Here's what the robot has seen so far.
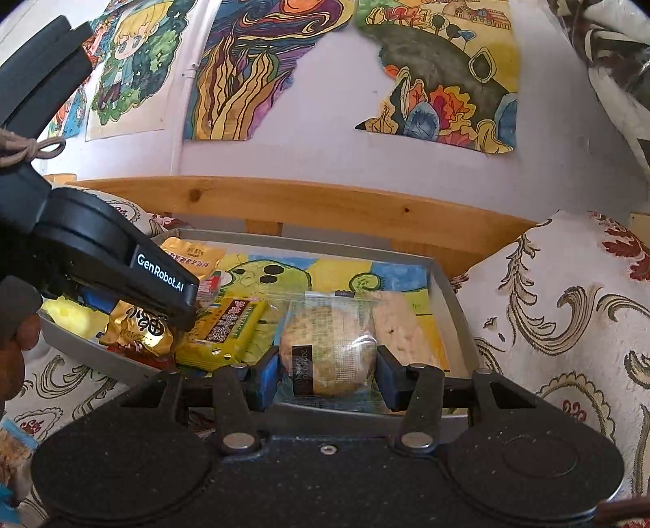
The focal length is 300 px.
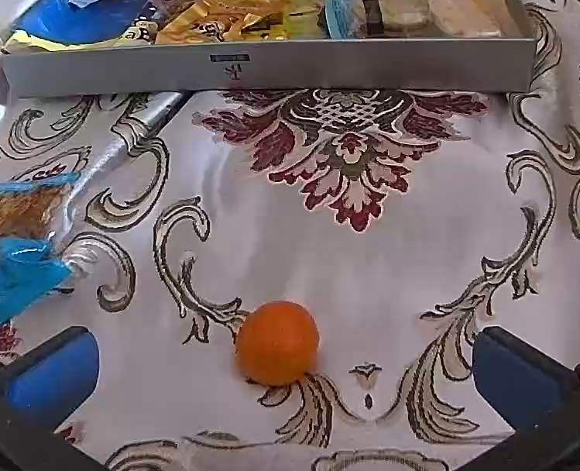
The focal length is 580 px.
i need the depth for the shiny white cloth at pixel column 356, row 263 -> 0.276 meters
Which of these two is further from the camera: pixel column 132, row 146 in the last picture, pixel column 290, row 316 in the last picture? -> Pixel column 132, row 146 in the last picture
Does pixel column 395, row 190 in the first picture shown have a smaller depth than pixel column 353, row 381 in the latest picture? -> No
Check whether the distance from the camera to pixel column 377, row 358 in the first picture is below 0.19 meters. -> Yes
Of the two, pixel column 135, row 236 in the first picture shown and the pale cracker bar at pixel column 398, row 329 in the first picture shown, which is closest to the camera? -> Pixel column 135, row 236 in the first picture shown
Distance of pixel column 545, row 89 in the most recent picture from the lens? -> 0.311 meters
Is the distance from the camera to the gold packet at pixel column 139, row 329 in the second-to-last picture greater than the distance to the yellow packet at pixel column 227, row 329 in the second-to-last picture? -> No
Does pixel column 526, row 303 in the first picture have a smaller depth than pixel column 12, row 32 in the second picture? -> Yes
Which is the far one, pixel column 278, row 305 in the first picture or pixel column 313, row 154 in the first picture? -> Pixel column 313, row 154 in the first picture
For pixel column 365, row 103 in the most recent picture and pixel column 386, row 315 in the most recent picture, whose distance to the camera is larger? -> Pixel column 365, row 103 in the most recent picture
